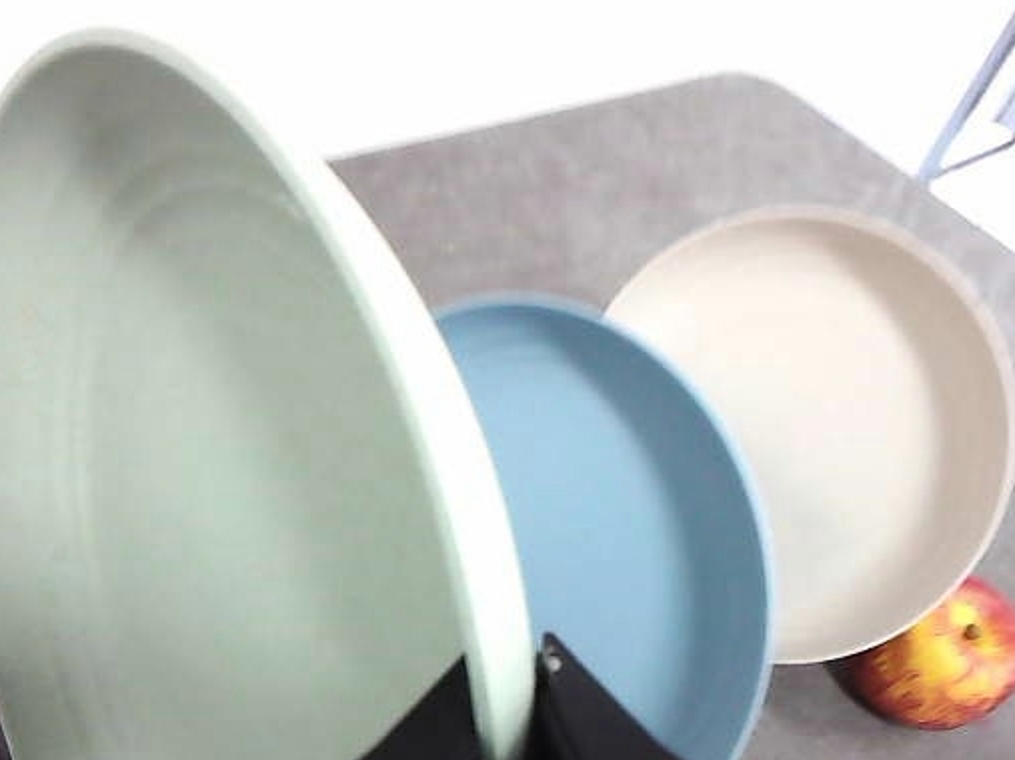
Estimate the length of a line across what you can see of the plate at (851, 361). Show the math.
Real size ≈ 18.3 cm
Edge pixels: (752, 215), (938, 600)
Size in pixels = √((938 − 752)² + (600 − 215)²) = 428 px
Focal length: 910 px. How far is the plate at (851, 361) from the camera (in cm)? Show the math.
Distance from the camera = focal length × real size ÷ size in pixels = 910 × 18.3 ÷ 428 = 38.9 cm
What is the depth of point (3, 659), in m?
0.22
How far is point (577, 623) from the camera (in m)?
0.33
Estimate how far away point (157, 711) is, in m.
0.21
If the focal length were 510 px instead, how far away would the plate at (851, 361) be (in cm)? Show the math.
Distance from the camera = focal length × real size ÷ size in pixels = 510 × 18.3 ÷ 428 = 21.8 cm
